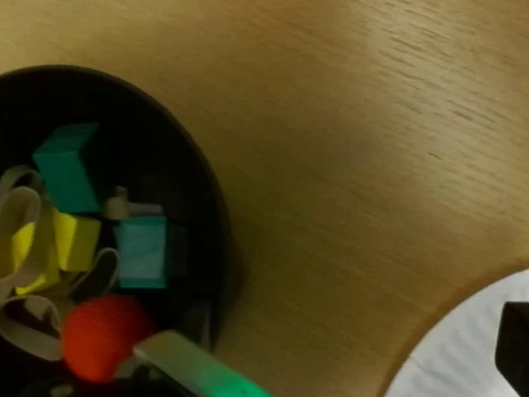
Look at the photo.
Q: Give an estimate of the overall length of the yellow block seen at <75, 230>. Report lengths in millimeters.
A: 28 millimeters
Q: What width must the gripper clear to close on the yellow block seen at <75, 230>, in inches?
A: 0.8 inches
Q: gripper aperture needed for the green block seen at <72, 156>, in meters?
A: 0.033 meters
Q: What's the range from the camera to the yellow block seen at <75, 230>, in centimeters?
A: 27.0 centimeters
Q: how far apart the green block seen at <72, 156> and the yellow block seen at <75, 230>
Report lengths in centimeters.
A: 3.8 centimeters
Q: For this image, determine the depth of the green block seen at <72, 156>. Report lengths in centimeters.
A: 25.5 centimeters
